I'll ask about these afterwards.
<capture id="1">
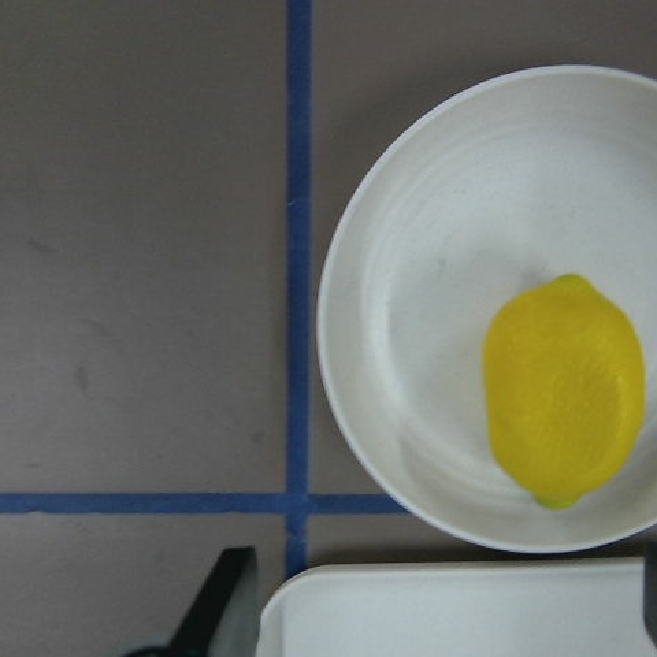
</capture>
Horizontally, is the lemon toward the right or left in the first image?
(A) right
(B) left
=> (A) right
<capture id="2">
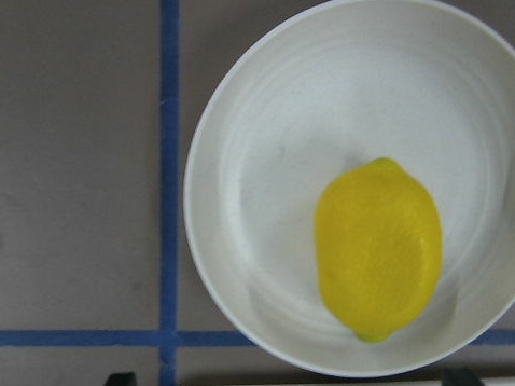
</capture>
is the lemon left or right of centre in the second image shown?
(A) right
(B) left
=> (A) right
